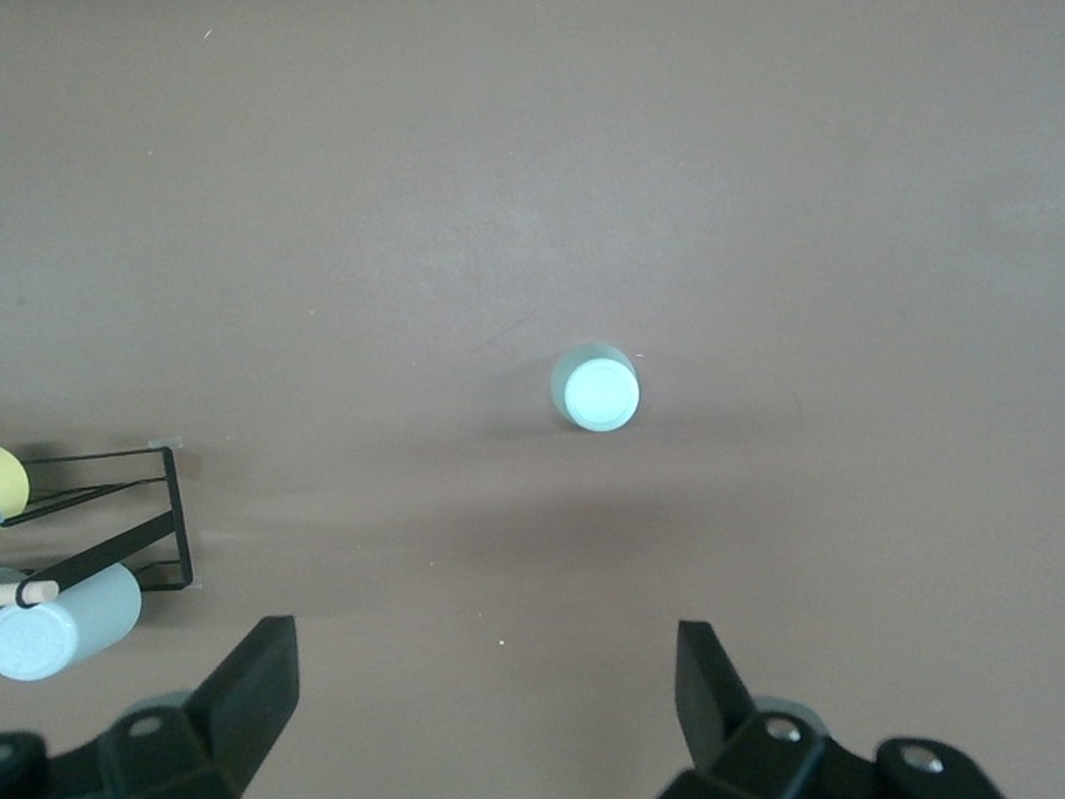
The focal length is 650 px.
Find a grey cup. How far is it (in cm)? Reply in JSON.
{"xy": [67, 621], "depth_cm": 43.8}
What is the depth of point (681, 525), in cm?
58.2
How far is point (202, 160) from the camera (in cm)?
54.8
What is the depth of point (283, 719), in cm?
14.2
